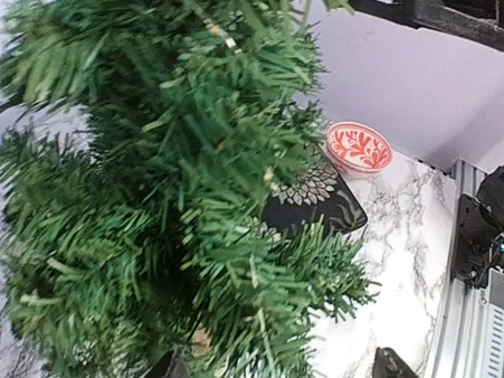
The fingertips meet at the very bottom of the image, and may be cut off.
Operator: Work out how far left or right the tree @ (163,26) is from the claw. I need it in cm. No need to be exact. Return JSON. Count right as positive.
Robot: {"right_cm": -4}
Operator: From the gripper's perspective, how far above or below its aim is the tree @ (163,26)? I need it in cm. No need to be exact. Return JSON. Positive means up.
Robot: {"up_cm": 8}
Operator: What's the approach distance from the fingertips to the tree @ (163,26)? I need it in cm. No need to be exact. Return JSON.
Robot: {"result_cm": 6}
